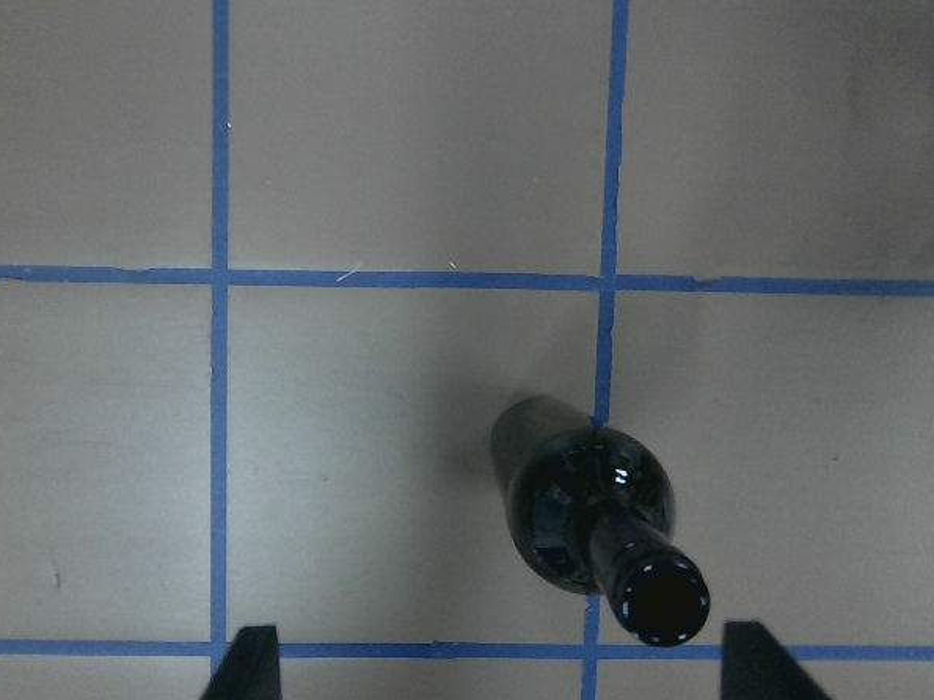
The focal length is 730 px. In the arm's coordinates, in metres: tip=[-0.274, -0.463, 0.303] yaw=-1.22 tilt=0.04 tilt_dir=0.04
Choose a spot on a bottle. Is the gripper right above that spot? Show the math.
Bottle: pixel (589, 506)
Spot straight below the gripper: (454, 437)
Gap right in the image ≈ 0.046 m
Gap up in the image ≈ -0.001 m
Image right, in the arm's axes = (cos(yaw), sin(yaw)) = (cos(-1.22), sin(-1.22)) = (0.344, -0.939)
Image up, in the arm's axes = (-sin(yaw), cos(yaw)) = (0.939, 0.344)
Move = gap right * image right + gap up * image up = 0.046 * (0.344, -0.939) + (-0.001) * (0.939, 0.344) = (0.015, -0.044) m
Target = tip + move = (-0.274, -0.463) + (0.015, -0.044) = (-0.259, -0.507) m
Distance to move = sqrt(0.015^2 + (-0.044)^2) = 0.046 m
Lined up (within 0.02 m)? 0.046 >= 0.02, so no
